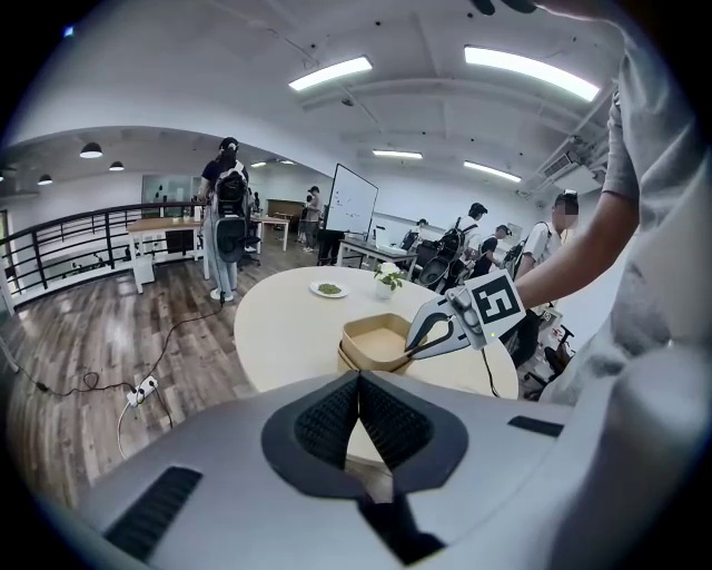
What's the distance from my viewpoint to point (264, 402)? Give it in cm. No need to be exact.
6 centimeters
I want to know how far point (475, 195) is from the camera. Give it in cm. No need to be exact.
348 centimeters
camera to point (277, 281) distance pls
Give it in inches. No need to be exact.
25 inches
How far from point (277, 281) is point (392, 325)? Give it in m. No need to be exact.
0.50 meters
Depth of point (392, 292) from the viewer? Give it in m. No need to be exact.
0.70 meters
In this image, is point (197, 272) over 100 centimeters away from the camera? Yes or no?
yes
